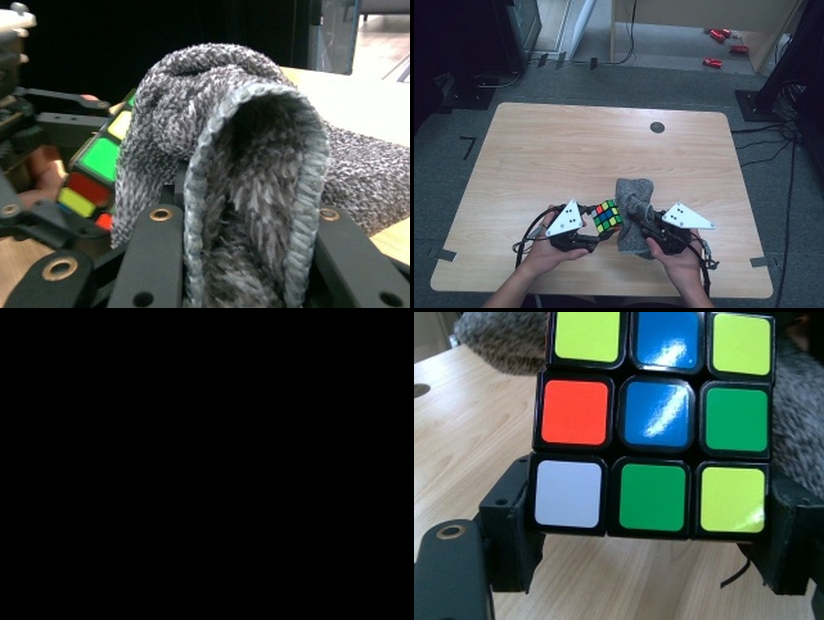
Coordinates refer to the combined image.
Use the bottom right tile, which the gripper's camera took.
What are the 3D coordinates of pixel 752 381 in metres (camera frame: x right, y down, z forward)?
(0.036, -0.023, 0.083)

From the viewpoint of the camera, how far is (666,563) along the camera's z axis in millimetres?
195

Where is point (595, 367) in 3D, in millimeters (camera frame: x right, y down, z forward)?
(-6, -26, 79)

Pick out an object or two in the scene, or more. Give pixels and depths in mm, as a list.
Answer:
- cube (655, 417): 81 mm

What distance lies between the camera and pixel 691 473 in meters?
0.082

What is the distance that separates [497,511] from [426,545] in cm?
1.7

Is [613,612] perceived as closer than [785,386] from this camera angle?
No

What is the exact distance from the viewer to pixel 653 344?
3.18 inches

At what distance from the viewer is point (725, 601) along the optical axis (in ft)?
0.580

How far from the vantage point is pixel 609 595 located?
0.178 metres

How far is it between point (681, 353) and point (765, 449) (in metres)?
0.034

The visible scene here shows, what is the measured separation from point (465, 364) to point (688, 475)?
19.12 inches

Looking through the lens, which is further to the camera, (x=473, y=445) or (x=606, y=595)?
(x=473, y=445)

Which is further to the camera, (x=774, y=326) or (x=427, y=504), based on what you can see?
(x=427, y=504)

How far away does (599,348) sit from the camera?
79mm

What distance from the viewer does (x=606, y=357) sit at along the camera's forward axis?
0.259 ft

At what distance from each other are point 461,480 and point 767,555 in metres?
0.244

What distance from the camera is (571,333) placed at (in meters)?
0.078
